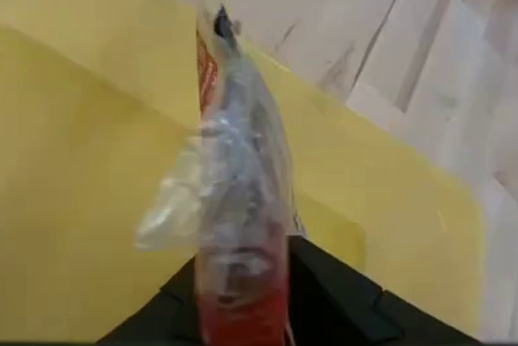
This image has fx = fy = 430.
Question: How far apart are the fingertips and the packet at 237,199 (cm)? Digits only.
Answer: 4.4

